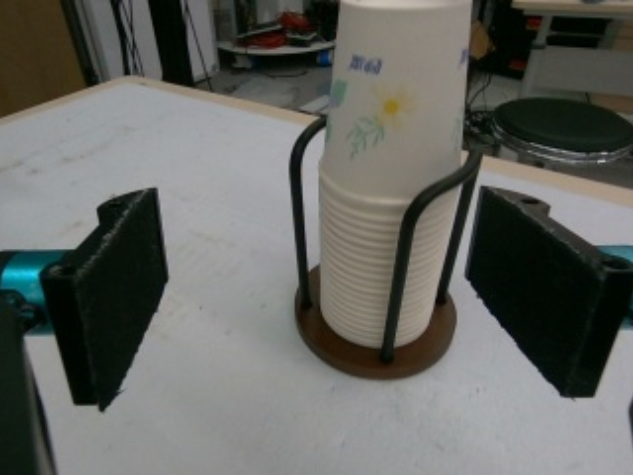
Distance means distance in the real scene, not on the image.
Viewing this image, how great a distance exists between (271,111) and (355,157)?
1.407 feet

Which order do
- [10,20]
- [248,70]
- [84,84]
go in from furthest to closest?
[248,70], [84,84], [10,20]

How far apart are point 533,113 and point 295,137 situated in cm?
84.8

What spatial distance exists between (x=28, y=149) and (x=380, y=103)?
511 mm

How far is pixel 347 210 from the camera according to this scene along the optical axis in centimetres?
21.5

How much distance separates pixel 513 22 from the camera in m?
2.640

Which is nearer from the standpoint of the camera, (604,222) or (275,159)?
(604,222)

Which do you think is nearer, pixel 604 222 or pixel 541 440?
pixel 541 440

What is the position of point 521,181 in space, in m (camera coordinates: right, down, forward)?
(0.201, -0.056, 0.441)

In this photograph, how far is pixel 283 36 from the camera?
9.802 ft

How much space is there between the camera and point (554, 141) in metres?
1.015

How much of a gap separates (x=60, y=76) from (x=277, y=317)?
2.003m

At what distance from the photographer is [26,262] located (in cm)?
7.6

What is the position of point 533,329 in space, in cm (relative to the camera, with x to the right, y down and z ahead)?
(4.5, 1.9, 9.3)

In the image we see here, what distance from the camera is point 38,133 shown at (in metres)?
0.545

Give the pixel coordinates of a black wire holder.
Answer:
(398,282)

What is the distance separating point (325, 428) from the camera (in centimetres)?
23.4

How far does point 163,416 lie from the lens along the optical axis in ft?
0.776
